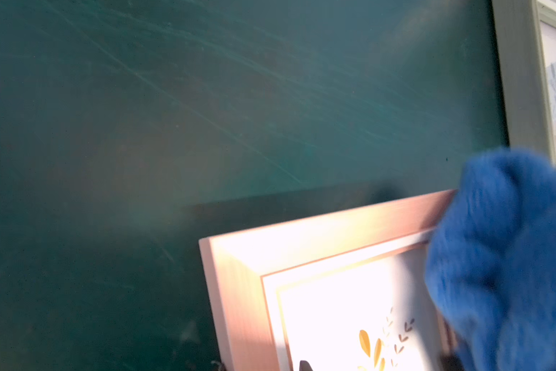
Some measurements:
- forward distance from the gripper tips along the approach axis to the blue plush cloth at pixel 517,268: 1.8 cm.
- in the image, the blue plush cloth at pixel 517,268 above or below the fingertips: Above.
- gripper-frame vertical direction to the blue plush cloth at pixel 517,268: Up.
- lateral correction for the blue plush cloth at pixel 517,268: Right.
